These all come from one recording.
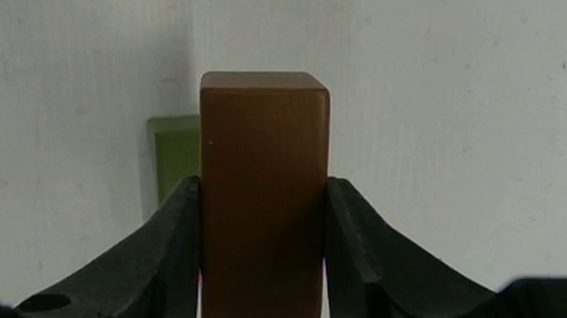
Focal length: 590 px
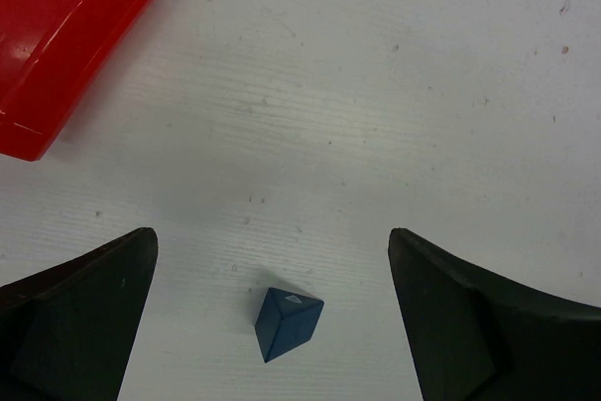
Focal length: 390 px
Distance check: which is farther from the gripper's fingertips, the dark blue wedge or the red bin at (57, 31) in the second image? the red bin
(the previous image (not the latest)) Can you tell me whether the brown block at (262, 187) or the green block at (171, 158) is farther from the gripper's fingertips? the green block
